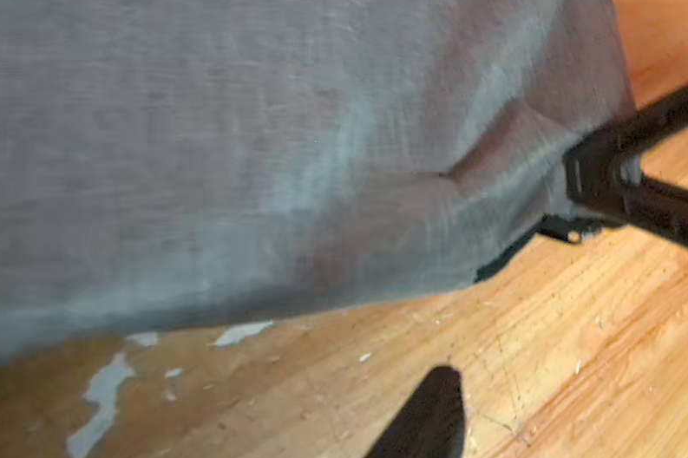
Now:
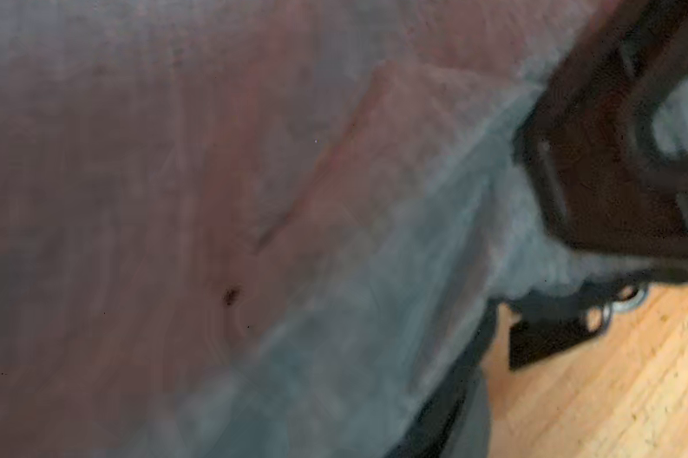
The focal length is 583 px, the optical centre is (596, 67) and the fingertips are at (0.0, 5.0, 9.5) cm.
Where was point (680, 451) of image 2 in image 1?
[574, 322]
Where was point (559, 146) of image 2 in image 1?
[583, 165]
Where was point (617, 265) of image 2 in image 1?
[591, 214]
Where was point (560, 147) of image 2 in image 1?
[583, 165]
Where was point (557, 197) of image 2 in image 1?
[577, 183]
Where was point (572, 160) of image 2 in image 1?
[587, 171]
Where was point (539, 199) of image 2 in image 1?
[568, 180]
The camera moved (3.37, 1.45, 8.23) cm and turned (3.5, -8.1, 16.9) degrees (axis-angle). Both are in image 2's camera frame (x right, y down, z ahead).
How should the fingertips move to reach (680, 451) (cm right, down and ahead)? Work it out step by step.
Match in image 1: (574, 322)
Lens distortion: small
With the camera's turn undone = (574, 322) rotated by (-3.5, 8.1, -16.9) degrees = (740, 352)
Shift in y = 352 - 451 = -99 px
Pixels from centre = 352 - 67 = 285 px
Depth = (focal length * move down - pixels from centre * move ahead) / shift = (583 * 1.45 - 285 * 8.23) / (-99) = (845.35 - 2345.55) / (-99) = -1500.2 / (-99) = 15.2 cm
Right of the camera ~ 2.2 cm
Down from the camera ~ 9.4 cm
From the fingertips = (right, down, depth) - fingertips = (2.2, 9.4, 15.2) - (0.0, 5.0, 9.5) = (2.2, 4.4, 5.7) cm
Between the fingers? no
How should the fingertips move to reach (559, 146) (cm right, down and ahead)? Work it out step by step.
Match in image 1: (583, 165)
Lens distortion: small
With the camera's turn undone = (583, 165) rotated by (-3.5, 8.1, -16.9) degrees = (700, 190)
Shift in x = 700 - 559 = 141 px
Pixels from centre = 700 - 596 = 104 px
Depth = (focal length * move right - pixels from centre * move ahead) / shift = (583 * 3.37 - 104 * 8.23) / 141 = (1964.71 - 855.92) / 141 = 1108.79 / 141 = 7.9 cm
Right of the camera = (x - centre x) * depth / focal length = (559 - 596) * 7.9 / 583 = -0.5 cm
Down from the camera = (y - centre y) * depth / focal length = (146 - 67) * 7.9 / 583 = 1.1 cm
From the fingertips = (right, down, depth) - fingertips = (-0.5, 1.1, 7.9) - (0.0, 5.0, 9.5) = (-0.5, -3.9, -1.6) cm
Between the fingers? no
